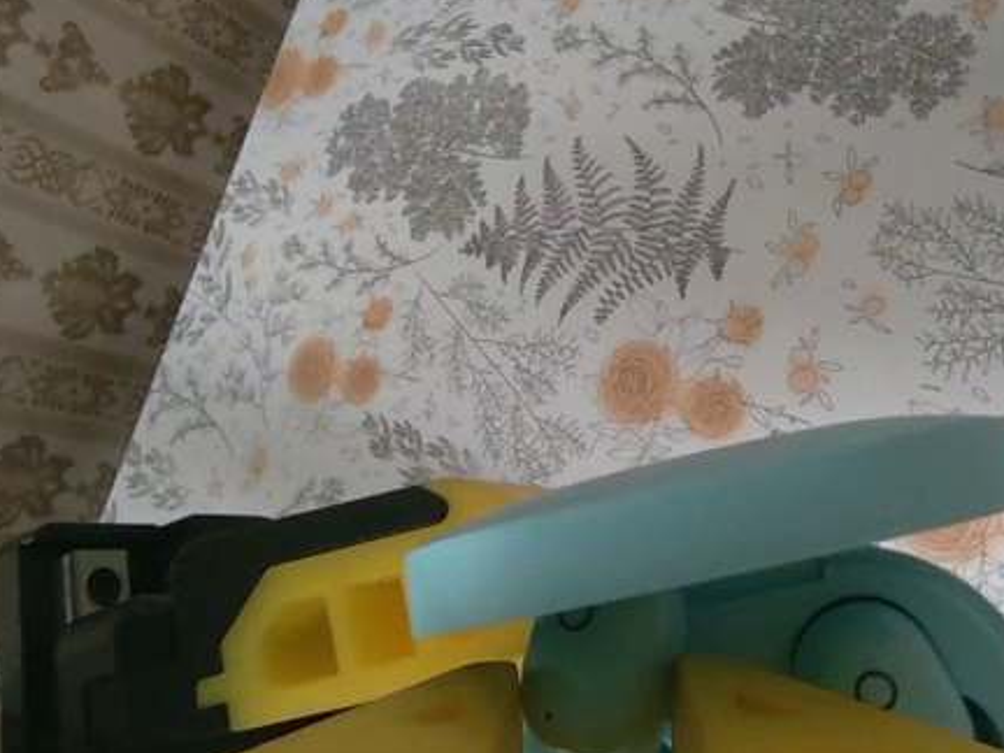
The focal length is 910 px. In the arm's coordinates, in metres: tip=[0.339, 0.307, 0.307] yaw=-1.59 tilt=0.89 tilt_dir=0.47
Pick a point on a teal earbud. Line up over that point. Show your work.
Teal earbud: at (584, 689)
Spot straight below the gripper: (596, 700)
Gap right in the image ~ 0.001 m
Gap up in the image ~ 0.002 m
Image right, in the arm's axes = (cos(yaw), sin(yaw)) = (cos(-1.59), sin(-1.59)) = (-0.019, -1.000)
Image up, in the arm's axes = (-sin(yaw), cos(yaw)) = (1.000, -0.019)
Move = gap right * image right + gap up * image up = 0.001 * (-0.019, -1.000) + 0.002 * (1.000, -0.019) = (0.002, -0.001) m
New position = tip + move = (0.339, 0.307) + (0.002, -0.001) = (0.341, 0.306) m
Length of the move = sqrt(0.002**2 + (-0.001)**2) = 0.002 m
Lined up already (within 0.02 m)? 0.002 < 0.02, so yes
